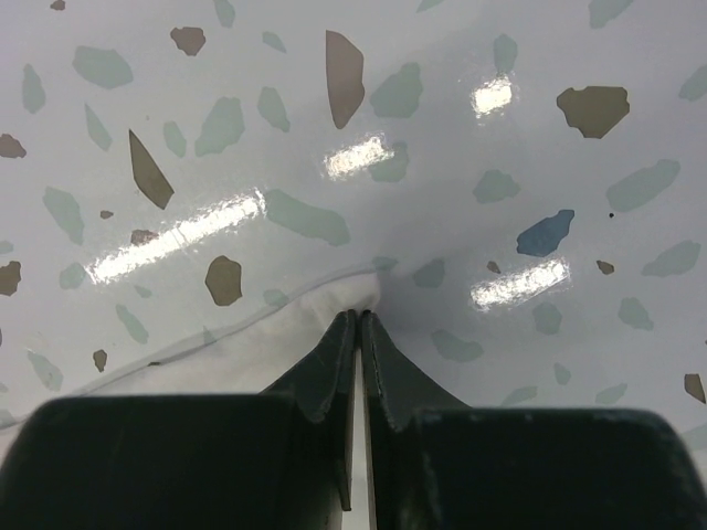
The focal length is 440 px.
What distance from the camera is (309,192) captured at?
0.14 metres

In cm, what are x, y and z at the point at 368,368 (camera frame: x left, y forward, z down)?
(-0.1, 9.5, 2.1)

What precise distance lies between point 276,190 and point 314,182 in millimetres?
13

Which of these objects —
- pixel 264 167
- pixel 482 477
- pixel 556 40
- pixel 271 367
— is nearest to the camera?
pixel 482 477

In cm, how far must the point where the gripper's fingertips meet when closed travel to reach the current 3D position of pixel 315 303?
1.7

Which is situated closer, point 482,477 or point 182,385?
point 482,477

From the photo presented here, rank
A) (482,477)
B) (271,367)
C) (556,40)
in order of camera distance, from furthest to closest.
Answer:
(271,367)
(556,40)
(482,477)

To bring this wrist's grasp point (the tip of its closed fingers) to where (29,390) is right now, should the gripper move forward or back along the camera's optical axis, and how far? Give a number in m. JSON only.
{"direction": "forward", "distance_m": 0.034}

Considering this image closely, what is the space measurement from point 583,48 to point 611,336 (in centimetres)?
9.0

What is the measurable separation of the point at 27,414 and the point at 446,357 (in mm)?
182

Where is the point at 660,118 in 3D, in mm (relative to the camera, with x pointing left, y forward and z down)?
(-86, 124, -44)

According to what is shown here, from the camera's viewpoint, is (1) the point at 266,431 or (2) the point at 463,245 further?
(2) the point at 463,245

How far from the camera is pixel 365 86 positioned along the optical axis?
0.431 ft

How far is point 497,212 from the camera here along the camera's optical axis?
13.7 centimetres

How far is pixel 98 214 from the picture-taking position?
15.5 centimetres

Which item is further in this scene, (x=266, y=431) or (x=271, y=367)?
(x=271, y=367)

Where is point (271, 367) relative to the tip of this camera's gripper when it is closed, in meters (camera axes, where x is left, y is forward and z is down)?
(0.033, 0.014, 0.018)

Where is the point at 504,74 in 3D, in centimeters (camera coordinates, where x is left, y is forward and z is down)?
(-4.1, 12.6, -5.8)

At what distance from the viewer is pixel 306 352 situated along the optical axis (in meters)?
0.16

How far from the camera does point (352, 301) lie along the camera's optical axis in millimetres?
152

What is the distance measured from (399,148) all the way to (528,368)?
0.09 m

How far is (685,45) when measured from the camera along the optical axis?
0.387 ft

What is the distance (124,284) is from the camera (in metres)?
0.16

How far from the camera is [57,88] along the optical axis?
0.472 ft

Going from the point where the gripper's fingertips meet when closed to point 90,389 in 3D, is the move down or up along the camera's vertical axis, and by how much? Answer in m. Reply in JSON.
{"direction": "down", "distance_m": 0.031}

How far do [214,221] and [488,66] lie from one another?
3.96 inches
